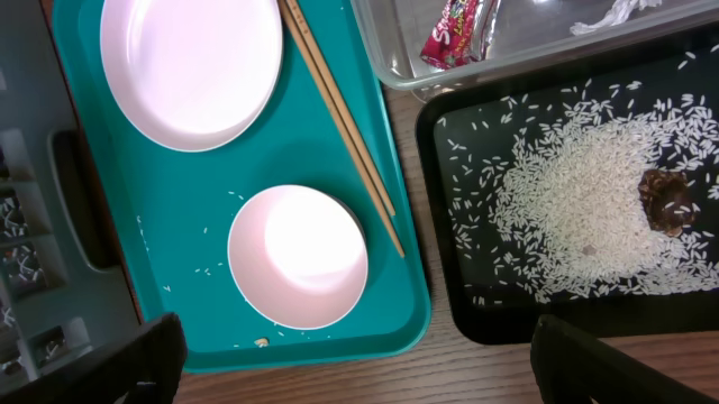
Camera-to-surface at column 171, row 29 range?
Its depth is about 33.5 centimeters.
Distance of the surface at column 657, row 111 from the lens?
24.5 centimeters from the camera.
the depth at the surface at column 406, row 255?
Somewhere near 30.8 centimeters.
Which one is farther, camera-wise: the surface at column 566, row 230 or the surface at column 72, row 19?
That's the surface at column 72, row 19.
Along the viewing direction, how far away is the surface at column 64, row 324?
Roughly 34.2 centimeters.
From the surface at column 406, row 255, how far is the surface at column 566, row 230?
Best guess: 12.4 centimeters.
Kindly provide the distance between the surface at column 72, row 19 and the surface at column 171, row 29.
Approximately 11.6 centimeters.
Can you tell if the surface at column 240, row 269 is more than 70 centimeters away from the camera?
no
